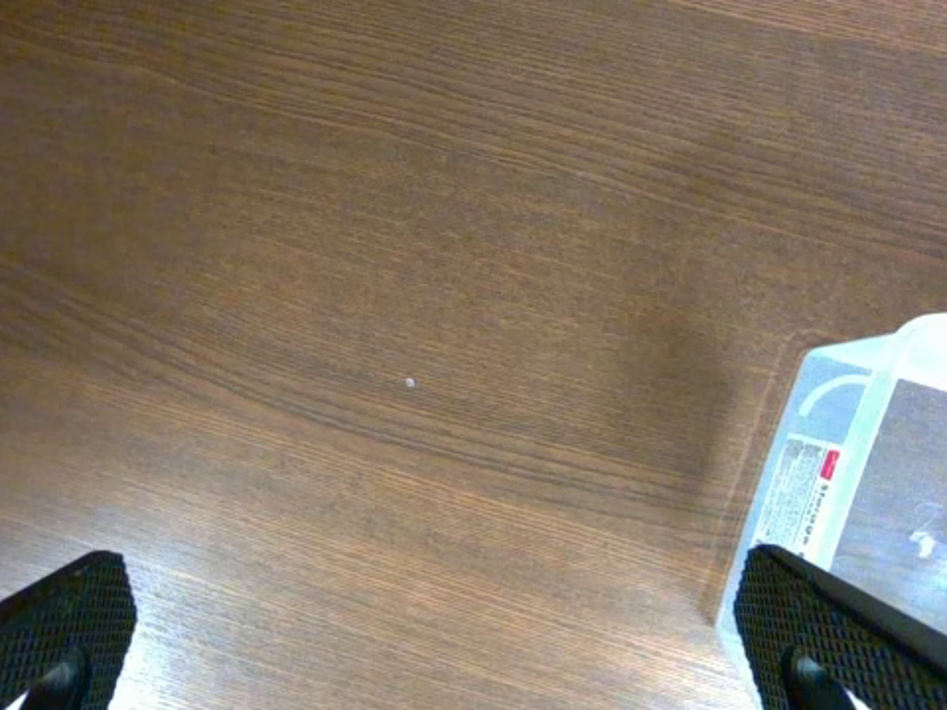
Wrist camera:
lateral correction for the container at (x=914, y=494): Right.
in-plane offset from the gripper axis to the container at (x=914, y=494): Right by 24 cm, down by 13 cm.
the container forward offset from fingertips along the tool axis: 19 cm.
